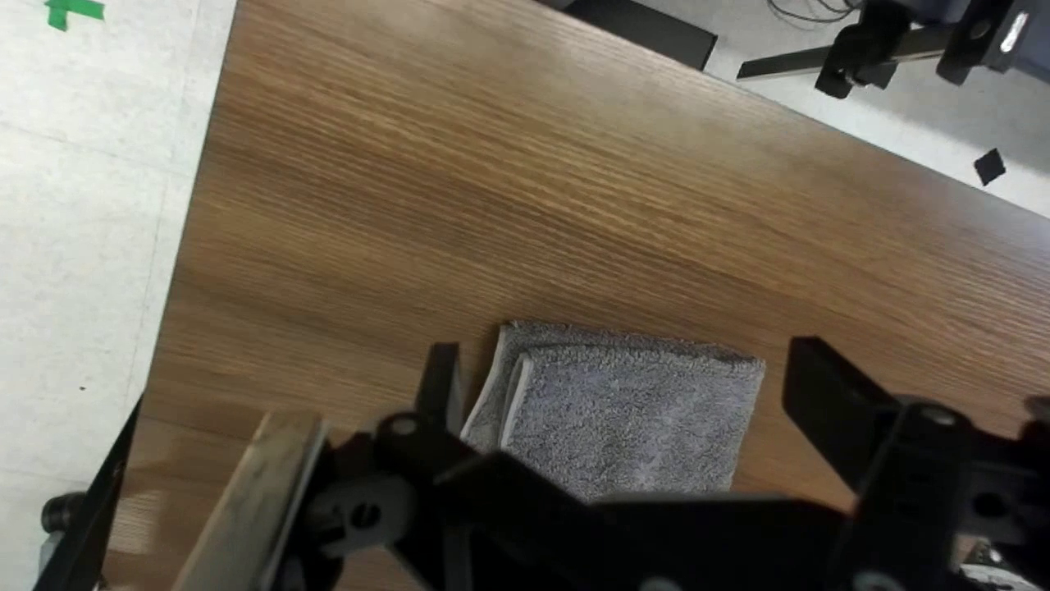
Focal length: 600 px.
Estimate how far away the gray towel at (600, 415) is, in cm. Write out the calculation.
Real size ≈ 19.8 cm
Endpoints: (479, 399), (742, 434)
Size in pixels = √((742 - 479)² + (434 - 399)²) = 265 px
Distance from the camera = focal length × real size / size in pixels = 600 × 19.8 / 265 = 44.8 cm
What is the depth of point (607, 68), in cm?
36.0
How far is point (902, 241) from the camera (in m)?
0.422
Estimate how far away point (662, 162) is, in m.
0.383
